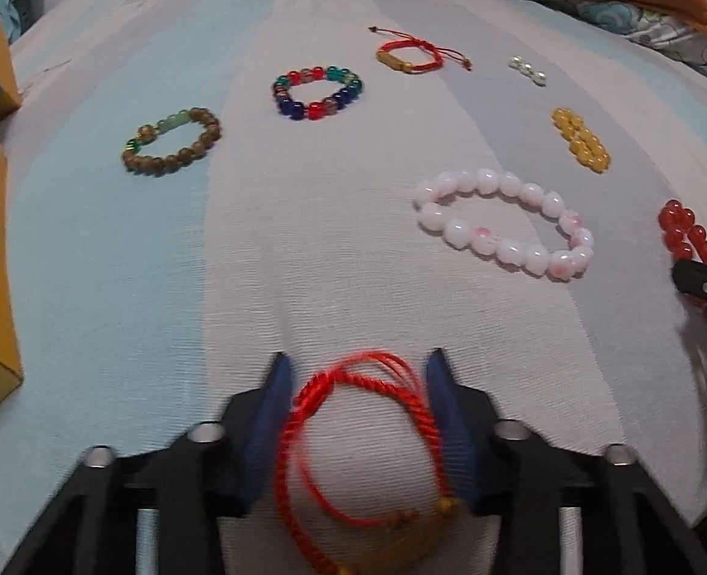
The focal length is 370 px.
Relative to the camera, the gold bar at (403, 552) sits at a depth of 9 cm.
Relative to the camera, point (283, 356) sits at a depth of 11 cm.
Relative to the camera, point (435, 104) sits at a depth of 21 cm.
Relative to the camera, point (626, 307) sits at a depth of 13 cm.
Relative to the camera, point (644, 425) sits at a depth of 10 cm.
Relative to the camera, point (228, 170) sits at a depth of 17 cm.
